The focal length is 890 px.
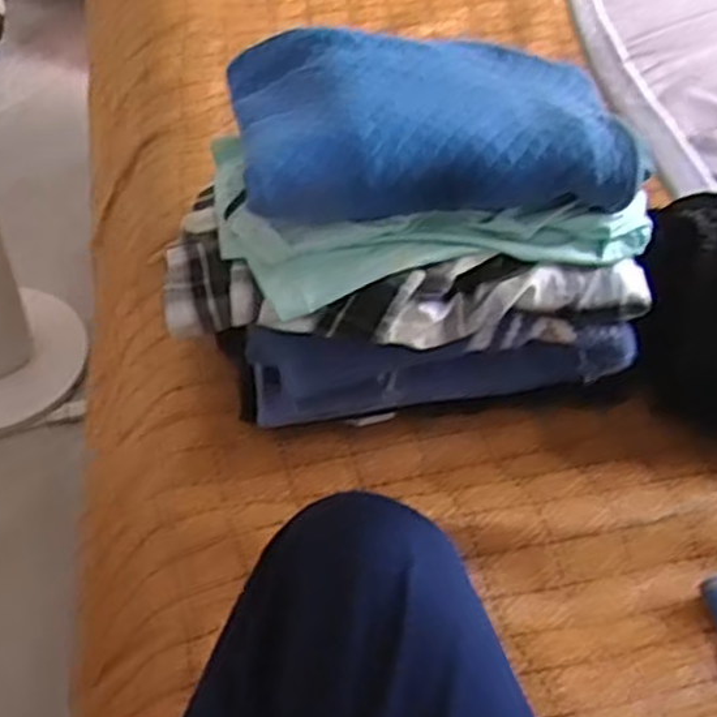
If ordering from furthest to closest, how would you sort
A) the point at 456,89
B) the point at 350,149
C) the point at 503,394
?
the point at 503,394, the point at 456,89, the point at 350,149

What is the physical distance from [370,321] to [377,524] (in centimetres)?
17.1

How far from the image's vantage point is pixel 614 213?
0.65 m

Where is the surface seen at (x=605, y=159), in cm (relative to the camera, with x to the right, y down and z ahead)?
(16.9, -13.6, 61.0)

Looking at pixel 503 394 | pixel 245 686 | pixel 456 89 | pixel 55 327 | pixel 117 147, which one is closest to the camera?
pixel 245 686

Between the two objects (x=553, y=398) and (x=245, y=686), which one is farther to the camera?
(x=553, y=398)

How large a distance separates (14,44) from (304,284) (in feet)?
5.73

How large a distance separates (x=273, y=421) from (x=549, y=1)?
734mm

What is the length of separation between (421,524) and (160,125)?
0.65 metres

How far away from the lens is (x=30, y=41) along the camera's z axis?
205.7 centimetres

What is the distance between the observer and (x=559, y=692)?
1.922 feet

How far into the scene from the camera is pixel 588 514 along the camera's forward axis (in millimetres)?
669

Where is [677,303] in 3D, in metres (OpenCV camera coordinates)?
(0.264, -0.046, 0.746)

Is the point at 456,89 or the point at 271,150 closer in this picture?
the point at 271,150

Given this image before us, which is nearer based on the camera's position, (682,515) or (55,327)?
(682,515)

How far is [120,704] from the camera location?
657 millimetres

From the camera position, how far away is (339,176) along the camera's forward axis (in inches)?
23.62

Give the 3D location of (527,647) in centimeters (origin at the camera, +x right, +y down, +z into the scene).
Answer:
(11.4, 19.6, 61.7)

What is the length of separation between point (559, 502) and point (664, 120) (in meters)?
0.55

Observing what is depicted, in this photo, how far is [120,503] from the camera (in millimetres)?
729

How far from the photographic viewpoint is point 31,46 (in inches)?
81.24

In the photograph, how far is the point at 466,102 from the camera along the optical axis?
0.65m

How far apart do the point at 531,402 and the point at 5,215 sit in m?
1.49
